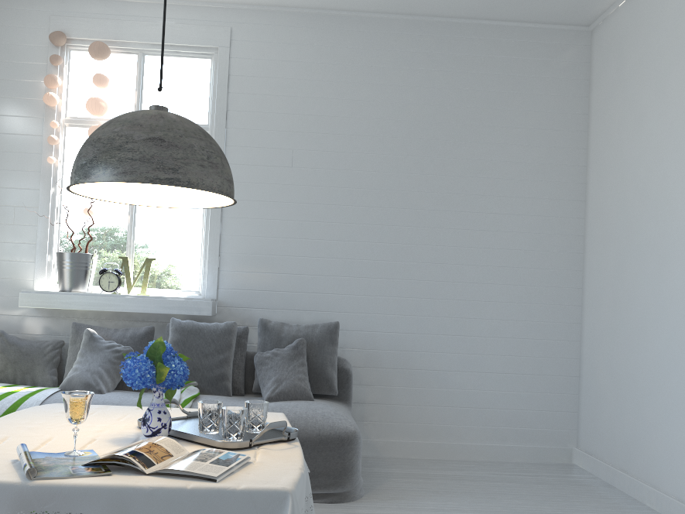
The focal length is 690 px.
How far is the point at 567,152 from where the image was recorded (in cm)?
590

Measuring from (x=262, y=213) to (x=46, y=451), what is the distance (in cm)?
366

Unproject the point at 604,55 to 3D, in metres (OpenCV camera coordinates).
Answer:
(2.12, -1.63, 5.69)

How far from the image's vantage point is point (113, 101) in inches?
225

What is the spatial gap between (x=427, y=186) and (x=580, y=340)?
182 cm

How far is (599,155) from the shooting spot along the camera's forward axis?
5.66 m

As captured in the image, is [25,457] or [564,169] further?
[564,169]

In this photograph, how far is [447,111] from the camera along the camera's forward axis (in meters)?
5.85

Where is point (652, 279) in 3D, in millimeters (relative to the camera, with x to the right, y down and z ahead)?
(2095, 156, 4692)

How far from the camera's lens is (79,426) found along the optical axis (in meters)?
2.60

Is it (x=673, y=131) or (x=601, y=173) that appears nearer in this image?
(x=673, y=131)

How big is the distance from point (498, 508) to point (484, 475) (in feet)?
2.82

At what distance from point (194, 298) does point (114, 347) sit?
2.39 ft

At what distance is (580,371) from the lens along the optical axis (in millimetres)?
5760

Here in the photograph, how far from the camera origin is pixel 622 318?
5.08 m

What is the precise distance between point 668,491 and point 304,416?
234 centimetres

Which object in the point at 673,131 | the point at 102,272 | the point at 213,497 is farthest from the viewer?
the point at 102,272

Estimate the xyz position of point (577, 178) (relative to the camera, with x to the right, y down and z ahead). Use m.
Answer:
(1.99, -0.66, 5.88)

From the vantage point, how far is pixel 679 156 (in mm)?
4464

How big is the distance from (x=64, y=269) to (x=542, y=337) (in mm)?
3911

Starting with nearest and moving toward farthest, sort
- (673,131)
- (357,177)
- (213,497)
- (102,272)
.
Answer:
(213,497), (673,131), (102,272), (357,177)

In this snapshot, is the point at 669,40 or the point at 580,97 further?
the point at 580,97

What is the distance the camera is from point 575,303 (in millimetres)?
5815
